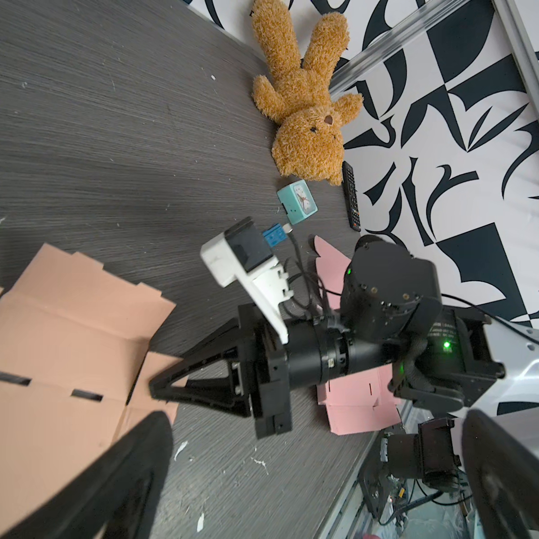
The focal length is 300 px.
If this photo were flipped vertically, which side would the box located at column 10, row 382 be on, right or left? left
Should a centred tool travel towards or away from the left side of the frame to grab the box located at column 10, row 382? towards
